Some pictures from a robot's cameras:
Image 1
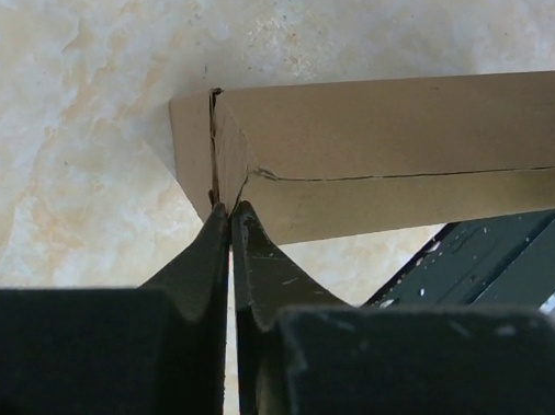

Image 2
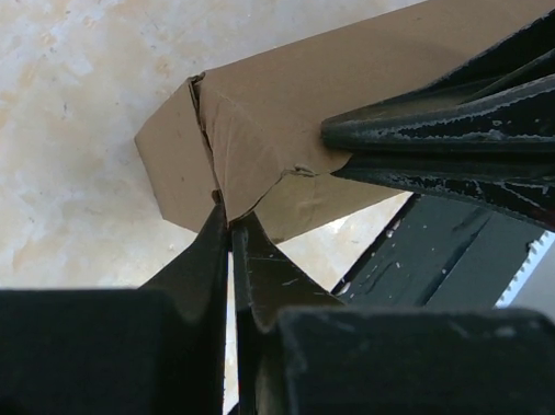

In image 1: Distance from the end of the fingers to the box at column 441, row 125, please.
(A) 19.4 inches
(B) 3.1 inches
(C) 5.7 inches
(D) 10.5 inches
(B)
